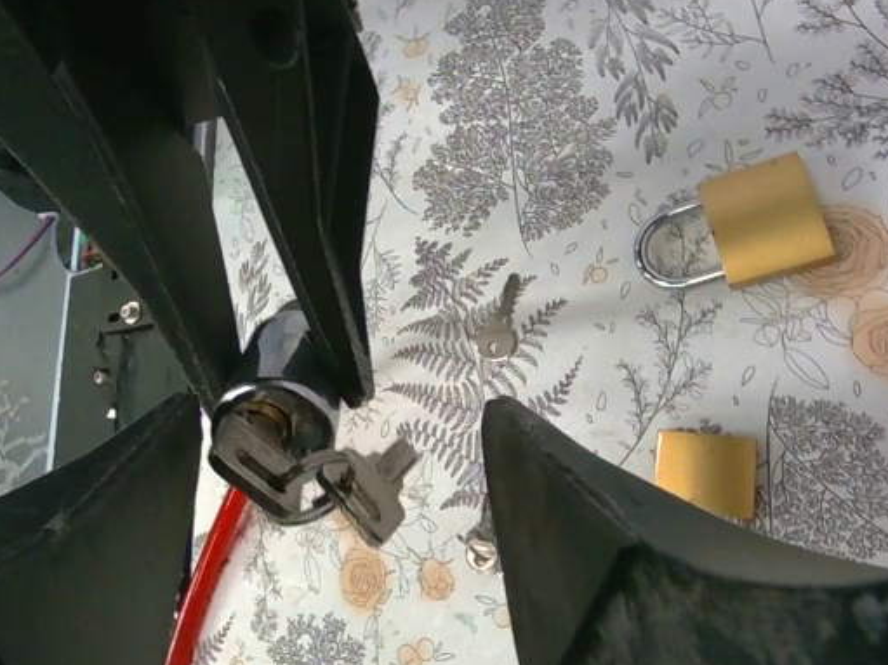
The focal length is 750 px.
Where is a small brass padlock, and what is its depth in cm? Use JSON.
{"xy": [755, 202], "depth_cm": 30.3}
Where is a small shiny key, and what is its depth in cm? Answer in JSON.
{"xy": [362, 483], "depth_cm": 13.9}
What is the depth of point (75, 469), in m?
0.103
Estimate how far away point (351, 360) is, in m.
0.157
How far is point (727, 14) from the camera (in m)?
0.344
